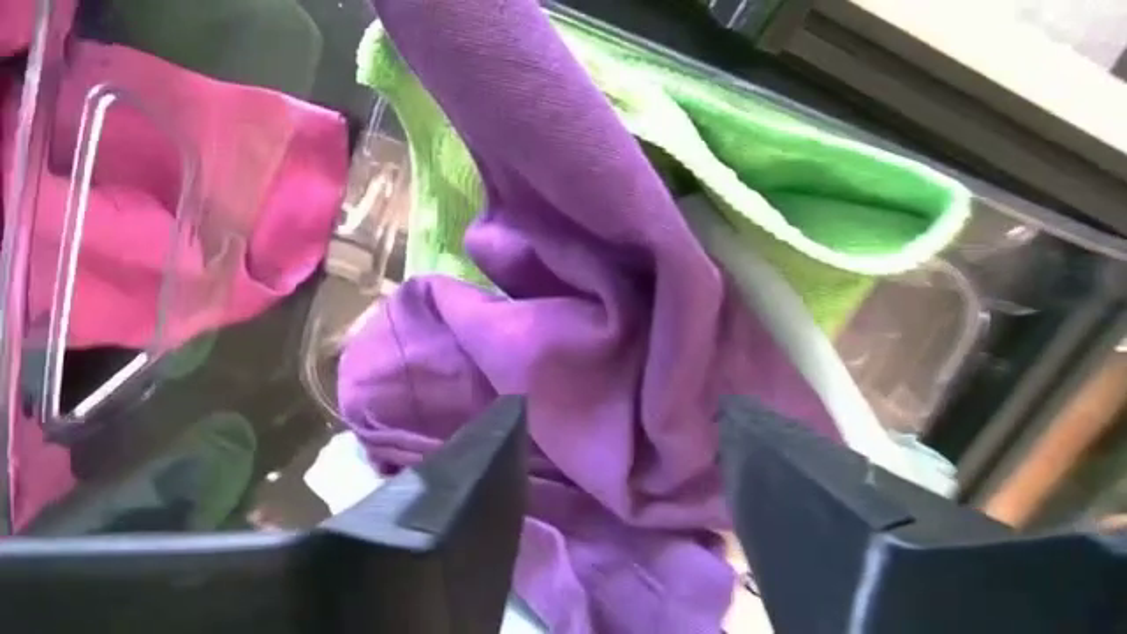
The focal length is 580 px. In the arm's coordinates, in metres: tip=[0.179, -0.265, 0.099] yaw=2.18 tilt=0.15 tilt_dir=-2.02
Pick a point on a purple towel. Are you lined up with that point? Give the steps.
Purple towel: pixel (581, 353)
Spot straight below the gripper: (627, 379)
Error right in the picture ≈ -0.010 m
Error up in the picture ≈ 0.007 m
Picture right, in the arm's axes = (cos(yaw), sin(yaw)) = (cos(2.18), sin(2.18)) = (-0.572, 0.820)
Picture up, in the arm's axes = (-sin(yaw), cos(yaw)) = (-0.820, -0.572)
Move = error right × picture right + error up × picture up = -0.010 × (-0.572, 0.820) + 0.007 × (-0.820, -0.572) = (0.000, -0.012) m
New position = tip + move = (0.179, -0.265) + (0.000, -0.012) = (0.179, -0.277) m
Distance to move = √(0.000² + (-0.012)²) = 0.012 m
Lined up (within 0.02 m)? 0.012 < 0.02, so yes
